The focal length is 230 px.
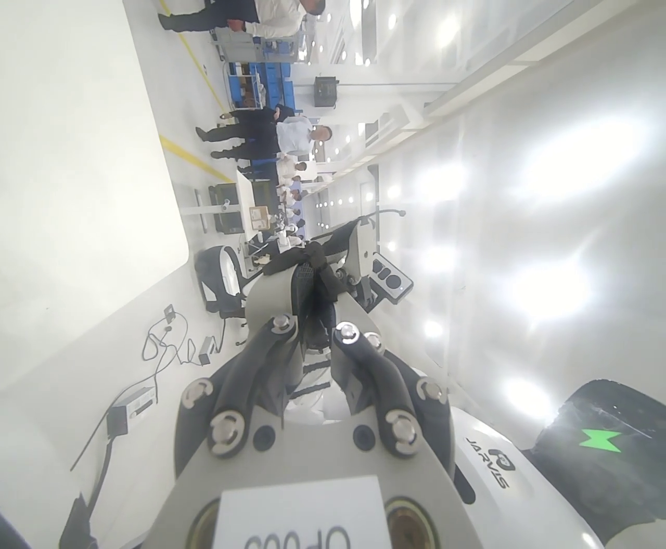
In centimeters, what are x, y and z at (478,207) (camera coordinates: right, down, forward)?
(289.7, -120.3, 424.8)

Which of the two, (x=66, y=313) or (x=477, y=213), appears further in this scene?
(x=477, y=213)

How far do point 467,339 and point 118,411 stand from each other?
5.20 m

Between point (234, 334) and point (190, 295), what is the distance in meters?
1.33

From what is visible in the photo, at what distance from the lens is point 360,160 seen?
6.65 meters

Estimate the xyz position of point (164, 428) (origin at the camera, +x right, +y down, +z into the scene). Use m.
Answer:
(-1.010, 1.011, 1.505)

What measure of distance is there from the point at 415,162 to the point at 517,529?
20.672ft

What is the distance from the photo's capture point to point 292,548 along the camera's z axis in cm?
4.4

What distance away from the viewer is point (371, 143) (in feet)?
20.23

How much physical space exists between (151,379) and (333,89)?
5.89 meters

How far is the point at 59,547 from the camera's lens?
504 millimetres

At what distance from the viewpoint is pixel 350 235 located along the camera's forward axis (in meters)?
0.17

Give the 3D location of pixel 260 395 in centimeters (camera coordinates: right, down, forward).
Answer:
(-2.0, 4.0, 7.6)

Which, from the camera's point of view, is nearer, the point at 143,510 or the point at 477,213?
the point at 143,510

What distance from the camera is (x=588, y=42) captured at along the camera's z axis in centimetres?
293.4

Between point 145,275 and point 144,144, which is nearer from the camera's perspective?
point 145,275

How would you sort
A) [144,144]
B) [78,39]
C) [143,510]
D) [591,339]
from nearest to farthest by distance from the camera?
[78,39], [144,144], [143,510], [591,339]

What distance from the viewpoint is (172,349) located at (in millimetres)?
1718

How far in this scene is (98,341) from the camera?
3.613ft

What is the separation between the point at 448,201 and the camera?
479.9cm

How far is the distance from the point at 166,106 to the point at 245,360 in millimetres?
2988

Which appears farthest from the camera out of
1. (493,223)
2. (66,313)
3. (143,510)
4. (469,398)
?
(469,398)

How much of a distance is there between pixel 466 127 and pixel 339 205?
3.54 metres
